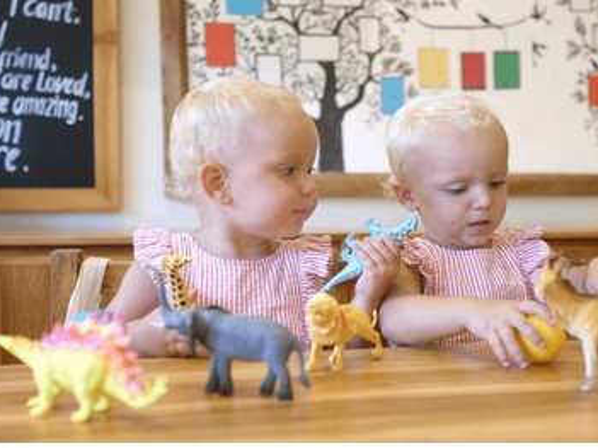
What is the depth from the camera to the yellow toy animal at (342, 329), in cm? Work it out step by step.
Edges: (333, 296), (333, 370)
Actual size across the line of sight ~ 7.4 cm
Size in the image = 370 - 296 = 74 px
Focal length ~ 790 px
Depth = focal length * actual size / size in the image = 790 * 7.4 / 74 = 79.0 cm
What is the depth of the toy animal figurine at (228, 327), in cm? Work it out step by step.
Edges: (147, 267), (309, 386)
Actual size across the line of sight ~ 16.9 cm
Size in the image = sqrt((309 - 147)**2 + (386 - 267)**2) = 201 px
Depth = focal length * actual size / size in the image = 790 * 16.9 / 201 = 66.4 cm
